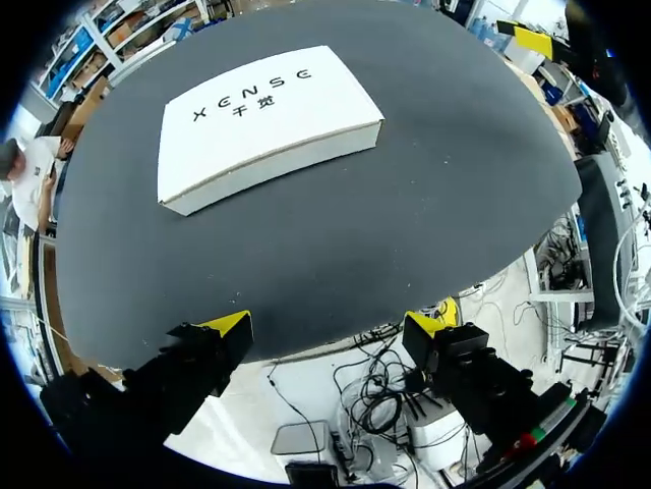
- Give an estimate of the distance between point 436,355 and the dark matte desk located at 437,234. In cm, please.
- 12.8 cm.
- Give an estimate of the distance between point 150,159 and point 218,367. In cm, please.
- 26.3 cm.
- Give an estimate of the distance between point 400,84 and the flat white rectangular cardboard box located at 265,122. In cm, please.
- 18.1 cm.
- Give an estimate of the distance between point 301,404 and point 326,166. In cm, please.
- 93.1 cm.
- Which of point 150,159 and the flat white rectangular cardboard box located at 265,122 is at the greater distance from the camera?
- Point 150,159.
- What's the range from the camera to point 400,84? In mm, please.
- 204 mm.
